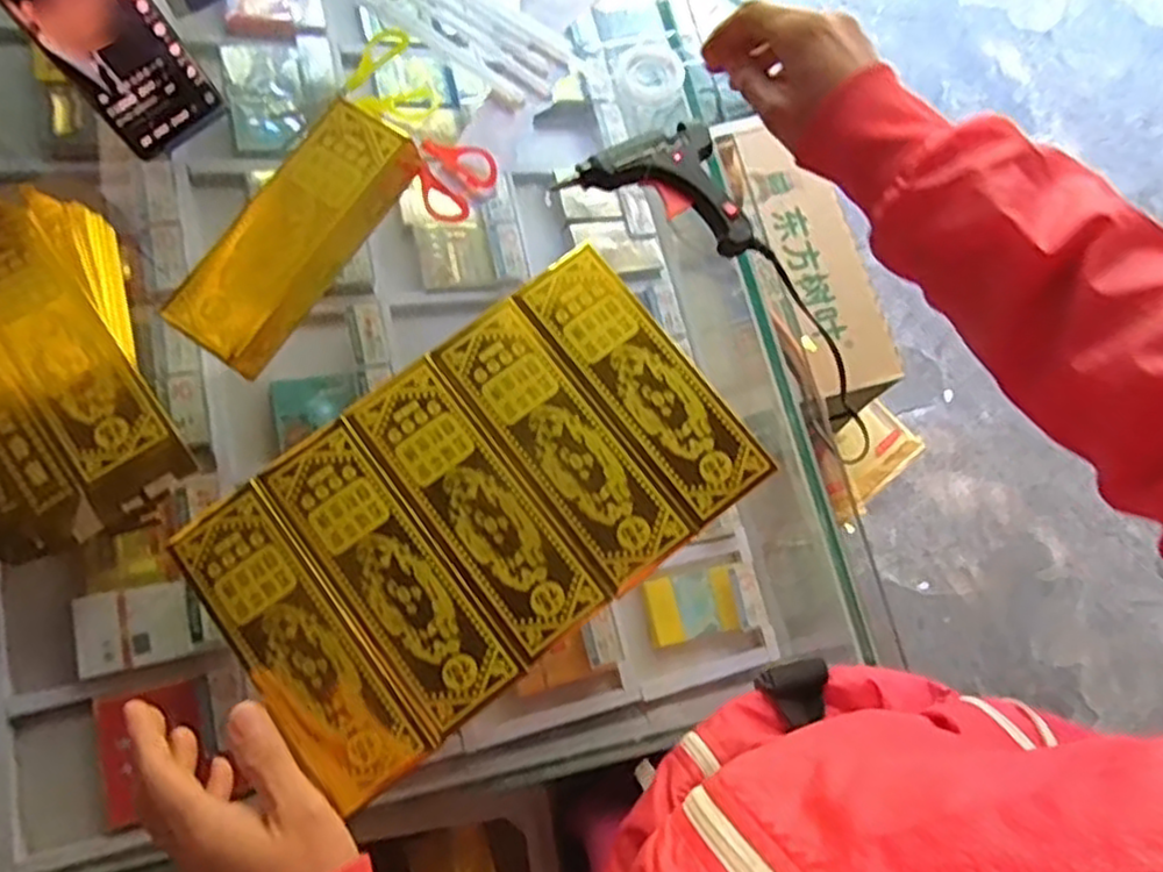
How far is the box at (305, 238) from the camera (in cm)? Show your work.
Edges: (386, 123), (203, 349)
Real span ≈ 19.9 cm
Apparent span = √((386 − 203)² + (349 − 123)²) = 291 px
Focal length ≈ 780 px
Depth = focal length × real span / apparent span = 780 × 19.9 / 291 = 53.3 cm
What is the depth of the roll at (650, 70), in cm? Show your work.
Edges: (614, 74), (685, 74)
Real span ≈ 5.3 cm
Apparent span = 685 − 614 = 71 px
Depth = focal length × real span / apparent span = 780 × 5.3 / 71 = 58.2 cm
